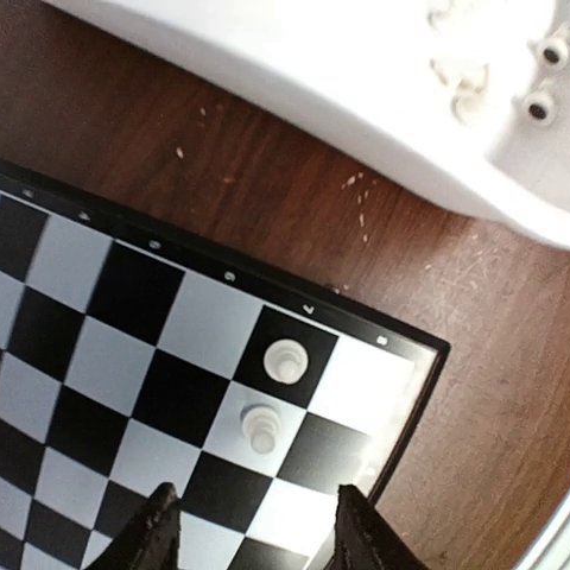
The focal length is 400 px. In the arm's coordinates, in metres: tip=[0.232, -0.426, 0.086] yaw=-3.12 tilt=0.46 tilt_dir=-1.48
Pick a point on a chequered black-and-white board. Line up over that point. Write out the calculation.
Chequered black-and-white board: at (59, 371)
Spot straight below the gripper: (263, 438)
Offset right in the image ≈ -0.085 m
Offset up in the image ≈ 0.024 m
Image right, in the arm's axes = (cos(yaw), sin(yaw)) = (cos(-3.12), sin(-3.12)) = (-1.000, -0.022)
Image up, in the arm's axes = (-sin(yaw), cos(yaw)) = (0.022, -1.000)
Move = offset right × image right + offset up × image up = -0.085 × (-1.000, -0.022) + 0.024 × (0.022, -1.000) = (0.086, -0.022) m
Target = tip + move = (0.232, -0.426) + (0.086, -0.022) = (0.318, -0.448) m
Distance to move = √(0.086² + (-0.022)²) = 0.089 m
Lined up before moving (within 0.02 m)? 0.089 ≥ 0.02, so no
